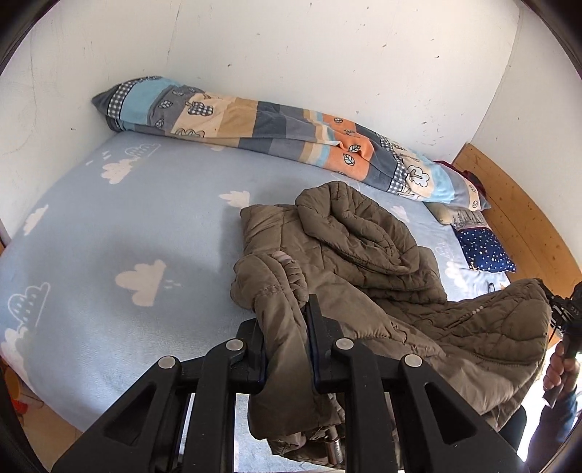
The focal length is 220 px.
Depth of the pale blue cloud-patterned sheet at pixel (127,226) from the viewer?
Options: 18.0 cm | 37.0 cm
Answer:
37.0 cm
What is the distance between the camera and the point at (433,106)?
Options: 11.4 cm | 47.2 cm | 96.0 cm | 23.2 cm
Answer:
96.0 cm
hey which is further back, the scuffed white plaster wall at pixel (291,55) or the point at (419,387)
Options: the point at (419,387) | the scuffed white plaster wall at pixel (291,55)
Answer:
the scuffed white plaster wall at pixel (291,55)
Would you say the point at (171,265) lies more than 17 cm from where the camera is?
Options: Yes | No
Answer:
Yes
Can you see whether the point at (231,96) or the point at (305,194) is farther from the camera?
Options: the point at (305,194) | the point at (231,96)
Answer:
the point at (231,96)
